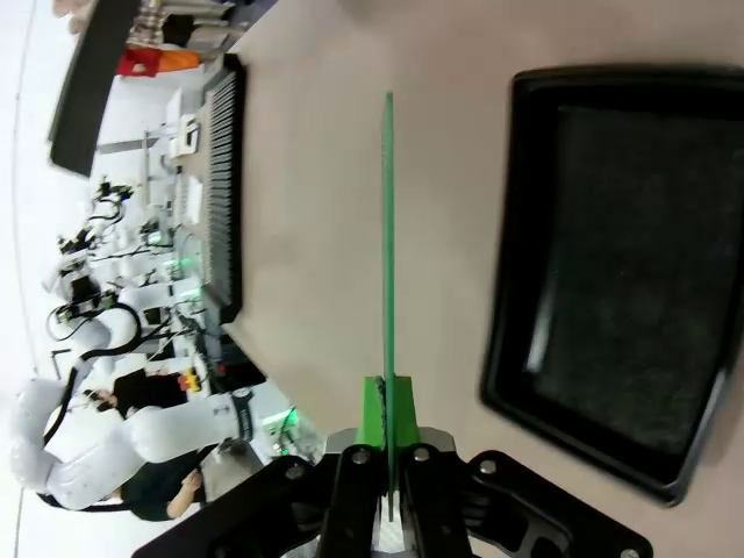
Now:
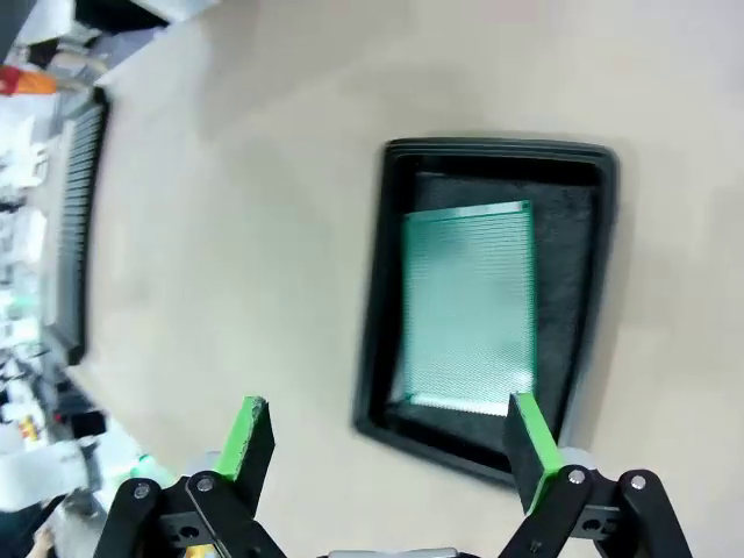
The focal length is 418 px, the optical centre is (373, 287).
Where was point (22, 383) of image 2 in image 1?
[186, 337]
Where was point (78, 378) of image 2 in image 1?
[233, 333]
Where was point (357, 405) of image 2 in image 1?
[485, 372]
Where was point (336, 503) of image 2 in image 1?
hidden
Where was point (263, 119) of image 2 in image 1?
[387, 65]
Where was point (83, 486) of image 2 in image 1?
[233, 436]
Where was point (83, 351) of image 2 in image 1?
[238, 308]
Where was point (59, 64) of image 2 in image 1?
[199, 38]
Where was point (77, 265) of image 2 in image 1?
[227, 227]
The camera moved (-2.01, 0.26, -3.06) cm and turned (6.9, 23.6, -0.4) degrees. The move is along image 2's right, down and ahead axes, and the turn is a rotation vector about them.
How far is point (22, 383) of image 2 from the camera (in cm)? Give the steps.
Same point in image 1: (186, 337)
Lens distortion: too large to triangulate
Depth by eye ~ 157.8 cm
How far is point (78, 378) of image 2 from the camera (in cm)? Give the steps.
Same point in image 1: (233, 333)
Lens distortion: too large to triangulate
Depth by eye ~ 64.9 cm
